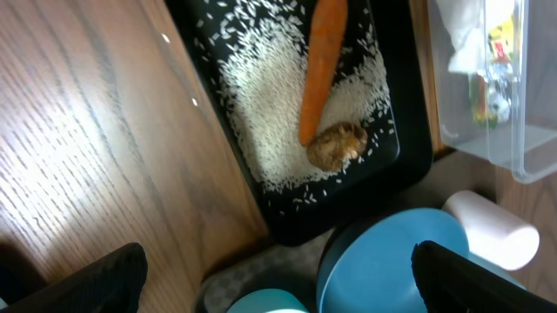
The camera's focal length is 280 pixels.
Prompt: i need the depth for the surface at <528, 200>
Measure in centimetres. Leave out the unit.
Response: 43.4

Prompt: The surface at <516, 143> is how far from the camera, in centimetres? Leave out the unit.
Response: 25.1

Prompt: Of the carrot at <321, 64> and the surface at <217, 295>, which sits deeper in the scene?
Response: surface at <217, 295>

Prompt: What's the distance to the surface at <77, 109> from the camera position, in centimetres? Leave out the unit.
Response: 22.1

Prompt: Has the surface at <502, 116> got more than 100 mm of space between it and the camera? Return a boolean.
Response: True

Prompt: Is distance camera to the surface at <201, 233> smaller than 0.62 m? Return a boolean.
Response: True

